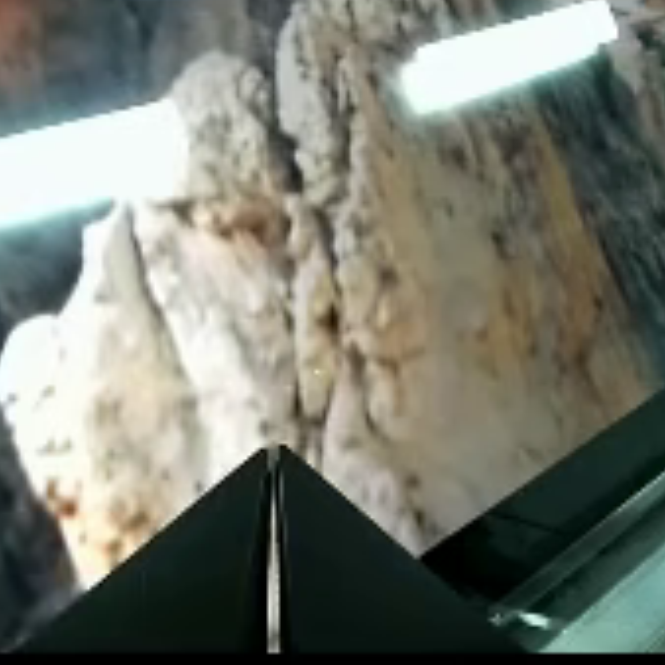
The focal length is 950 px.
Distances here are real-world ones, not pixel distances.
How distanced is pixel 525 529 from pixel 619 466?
83mm

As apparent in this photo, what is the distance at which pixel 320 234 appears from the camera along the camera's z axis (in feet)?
1.401

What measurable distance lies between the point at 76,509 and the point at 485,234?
25.6cm

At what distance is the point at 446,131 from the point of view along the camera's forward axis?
1.587ft

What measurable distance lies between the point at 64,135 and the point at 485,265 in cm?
22.8

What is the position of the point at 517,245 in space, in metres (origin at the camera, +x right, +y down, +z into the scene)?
(0.097, -0.046, 0.506)

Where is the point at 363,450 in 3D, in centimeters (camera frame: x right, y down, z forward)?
(1.4, 5.3, 42.8)

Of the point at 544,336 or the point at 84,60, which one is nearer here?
the point at 84,60

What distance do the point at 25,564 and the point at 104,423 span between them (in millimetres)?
59

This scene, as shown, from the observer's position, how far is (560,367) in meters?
0.517

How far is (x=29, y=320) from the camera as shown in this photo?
0.341 meters

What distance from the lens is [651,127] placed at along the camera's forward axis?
23.24 inches

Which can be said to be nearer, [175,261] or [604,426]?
[175,261]

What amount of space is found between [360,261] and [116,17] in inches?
5.94

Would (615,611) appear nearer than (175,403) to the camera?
No

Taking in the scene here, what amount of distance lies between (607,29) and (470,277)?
7.93 inches

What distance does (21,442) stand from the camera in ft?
1.095

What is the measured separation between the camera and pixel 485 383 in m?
0.481

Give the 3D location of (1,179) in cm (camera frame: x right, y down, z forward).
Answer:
(-12.1, -5.7, 34.1)

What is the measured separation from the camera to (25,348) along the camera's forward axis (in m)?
0.338

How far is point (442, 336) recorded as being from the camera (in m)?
0.466
